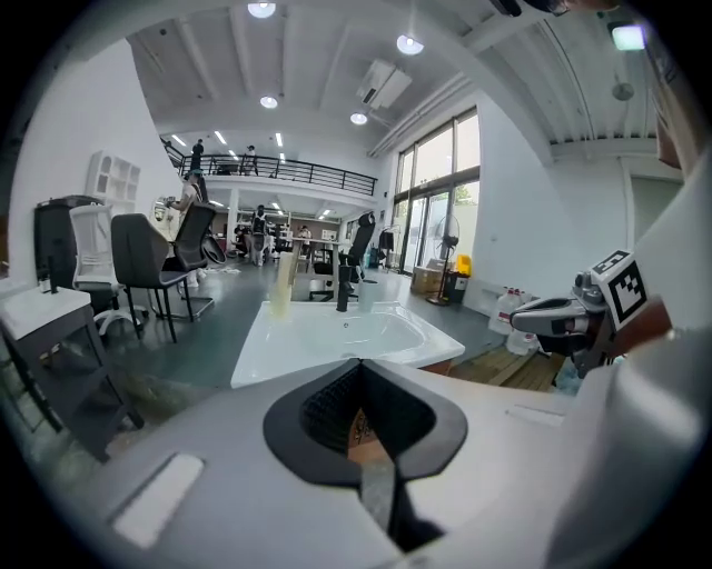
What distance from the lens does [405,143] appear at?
4.53 m

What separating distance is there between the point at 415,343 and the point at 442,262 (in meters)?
3.17

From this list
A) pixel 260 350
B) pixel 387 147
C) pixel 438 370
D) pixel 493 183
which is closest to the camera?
pixel 260 350

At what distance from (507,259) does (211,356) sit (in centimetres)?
351.1

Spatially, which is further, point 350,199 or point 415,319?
point 350,199

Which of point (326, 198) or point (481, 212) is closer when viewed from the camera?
point (481, 212)

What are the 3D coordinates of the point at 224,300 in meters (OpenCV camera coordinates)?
(-1.478, 0.216, 1.551)

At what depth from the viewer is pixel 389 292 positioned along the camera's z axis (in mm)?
2990

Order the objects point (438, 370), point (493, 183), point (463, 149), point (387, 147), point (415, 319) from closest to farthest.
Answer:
point (438, 370), point (415, 319), point (493, 183), point (463, 149), point (387, 147)

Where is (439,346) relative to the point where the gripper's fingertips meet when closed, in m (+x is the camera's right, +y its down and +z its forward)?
(0.229, 0.139, 0.338)

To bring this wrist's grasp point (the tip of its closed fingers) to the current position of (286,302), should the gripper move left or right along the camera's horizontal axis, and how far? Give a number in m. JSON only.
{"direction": "left", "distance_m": 0.249}

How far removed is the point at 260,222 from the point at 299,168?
3.37 meters

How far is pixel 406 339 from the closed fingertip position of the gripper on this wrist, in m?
0.43

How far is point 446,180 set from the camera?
337.4 cm

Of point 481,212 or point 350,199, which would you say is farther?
point 350,199

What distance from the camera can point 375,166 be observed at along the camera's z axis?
234.81 inches

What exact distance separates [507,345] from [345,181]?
21.744 feet

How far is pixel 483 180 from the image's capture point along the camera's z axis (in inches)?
92.67

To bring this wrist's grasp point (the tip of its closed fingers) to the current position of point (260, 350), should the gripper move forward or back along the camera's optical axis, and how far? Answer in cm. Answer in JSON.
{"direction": "forward", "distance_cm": 21.5}

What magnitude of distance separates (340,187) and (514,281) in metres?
6.05

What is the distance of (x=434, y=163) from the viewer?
3777 mm

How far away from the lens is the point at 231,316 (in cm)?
129.6

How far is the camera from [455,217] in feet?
10.70

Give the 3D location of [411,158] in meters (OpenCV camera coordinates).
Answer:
(1.692, -4.012, 4.650)

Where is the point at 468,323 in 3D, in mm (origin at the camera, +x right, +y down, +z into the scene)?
(1454, 572, 1966)

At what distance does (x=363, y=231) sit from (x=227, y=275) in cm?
248.2

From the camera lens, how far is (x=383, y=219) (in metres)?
5.58
